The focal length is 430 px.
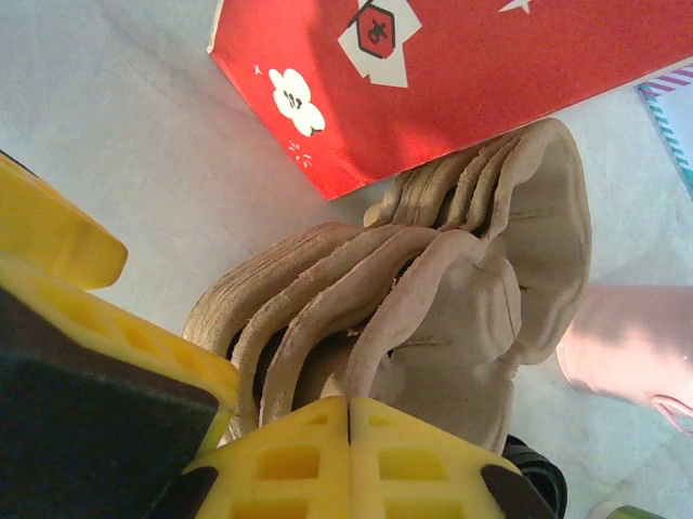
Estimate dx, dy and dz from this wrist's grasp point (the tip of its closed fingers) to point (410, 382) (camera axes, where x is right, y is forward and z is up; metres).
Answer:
(0.027, 0.081, -0.014)

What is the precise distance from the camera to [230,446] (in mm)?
69

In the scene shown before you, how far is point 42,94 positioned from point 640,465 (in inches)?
20.14

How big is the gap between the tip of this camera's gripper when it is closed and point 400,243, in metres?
0.056

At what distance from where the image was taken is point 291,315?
0.122m

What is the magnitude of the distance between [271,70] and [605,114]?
321 millimetres

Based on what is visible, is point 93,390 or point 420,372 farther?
point 420,372

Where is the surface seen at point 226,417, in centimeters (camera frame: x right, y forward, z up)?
(-1.8, 6.7, -2.5)

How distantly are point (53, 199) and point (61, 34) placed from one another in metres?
0.148

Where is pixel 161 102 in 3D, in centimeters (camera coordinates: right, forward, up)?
(-9.8, 23.0, 8.7)

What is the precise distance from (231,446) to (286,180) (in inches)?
7.97

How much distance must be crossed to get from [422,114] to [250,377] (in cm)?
10.8

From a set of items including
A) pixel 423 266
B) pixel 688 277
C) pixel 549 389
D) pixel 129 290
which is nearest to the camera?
pixel 423 266

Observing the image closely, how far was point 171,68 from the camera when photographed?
0.232 meters

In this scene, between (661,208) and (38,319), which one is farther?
(661,208)

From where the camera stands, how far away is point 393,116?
16.5cm

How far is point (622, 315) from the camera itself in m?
0.297

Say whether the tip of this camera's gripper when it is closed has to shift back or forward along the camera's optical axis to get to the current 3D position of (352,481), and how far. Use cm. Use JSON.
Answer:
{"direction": "back", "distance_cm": 3.3}

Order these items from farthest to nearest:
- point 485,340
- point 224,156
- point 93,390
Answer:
point 224,156 → point 485,340 → point 93,390

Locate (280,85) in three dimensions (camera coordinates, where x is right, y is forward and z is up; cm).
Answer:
(-2.9, 20.4, 8.4)

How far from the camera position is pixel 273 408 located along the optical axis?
0.107 metres

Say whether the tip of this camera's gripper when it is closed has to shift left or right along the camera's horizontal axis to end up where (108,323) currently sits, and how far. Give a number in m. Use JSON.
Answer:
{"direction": "left", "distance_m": 0.035}

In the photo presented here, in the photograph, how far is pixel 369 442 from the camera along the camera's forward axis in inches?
2.76

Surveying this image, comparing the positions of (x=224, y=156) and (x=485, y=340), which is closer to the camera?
(x=485, y=340)

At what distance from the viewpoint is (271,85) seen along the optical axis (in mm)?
211

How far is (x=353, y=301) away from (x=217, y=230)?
145mm

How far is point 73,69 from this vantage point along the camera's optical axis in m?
0.214
